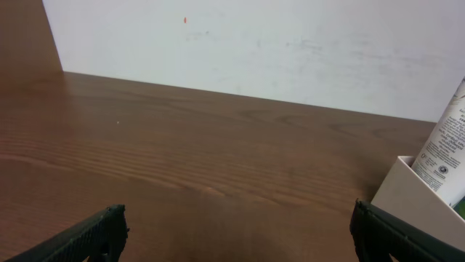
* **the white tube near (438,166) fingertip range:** 25 centimeters
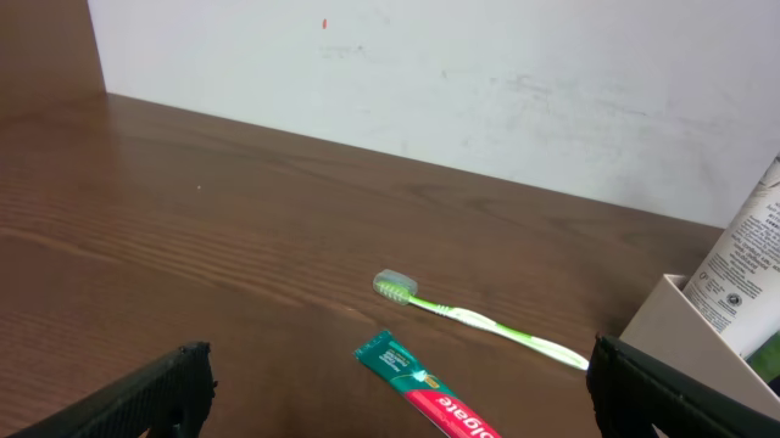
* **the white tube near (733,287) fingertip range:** 26 centimeters
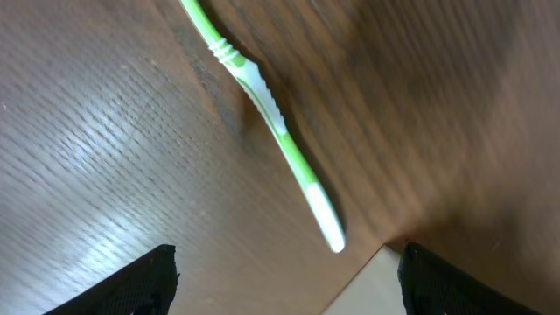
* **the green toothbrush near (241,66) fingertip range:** 9 centimeters
